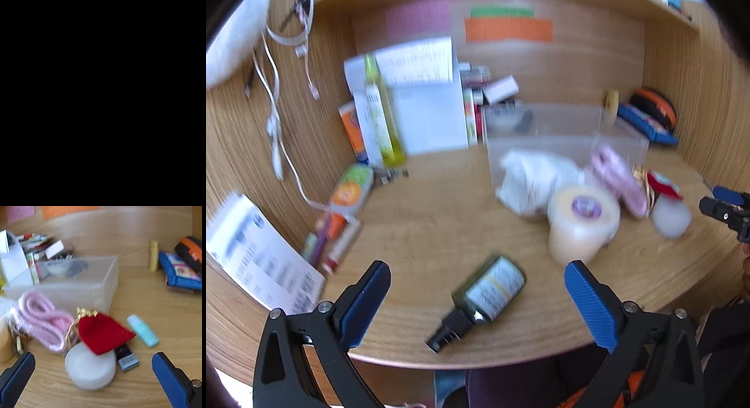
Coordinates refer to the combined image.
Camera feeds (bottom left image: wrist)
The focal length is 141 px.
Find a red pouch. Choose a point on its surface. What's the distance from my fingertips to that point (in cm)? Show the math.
Where the fingertips would meet: at (94, 353), depth: about 12.9 cm
Red pouch: at (102, 333), depth: about 20.5 cm
Ahead = object depth - fingertip depth = 20.5 - 12.9 = 7.6 cm
Right of the fingertips: about 1.2 cm
Down from the fingertips: about -1.0 cm
Total distance = sqrt(ahead^2 + right^2 + down^2) = sqrt(7.6^2 + 1.2^2 + (-1.0)^2) = 7.8 cm
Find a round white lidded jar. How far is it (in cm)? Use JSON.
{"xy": [91, 369], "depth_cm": 15.8}
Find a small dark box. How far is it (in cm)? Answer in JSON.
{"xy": [126, 356], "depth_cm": 19.1}
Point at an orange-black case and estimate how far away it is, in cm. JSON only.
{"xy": [195, 254], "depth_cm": 25.3}
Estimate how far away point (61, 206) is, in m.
0.374
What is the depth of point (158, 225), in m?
0.355
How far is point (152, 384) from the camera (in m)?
0.157
